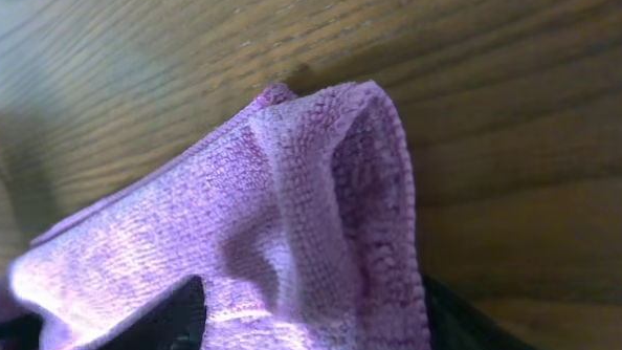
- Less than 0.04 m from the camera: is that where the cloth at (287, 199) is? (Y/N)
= N.
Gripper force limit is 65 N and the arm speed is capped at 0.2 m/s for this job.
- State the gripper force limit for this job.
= The gripper force limit is 65 N.
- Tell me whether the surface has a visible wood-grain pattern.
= Yes, the surface has a visible wood-grain pattern.
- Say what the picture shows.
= The picture shows a close-up of a folded purple cloth on a brown wood-grain surface.
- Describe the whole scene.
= A light purple, textured cloth lies folded on a brown surface with a wood-grain pattern. Dark shapes, probably parts of the gripper, show at the lower edge of the photo. The view is close up and a little blurry.
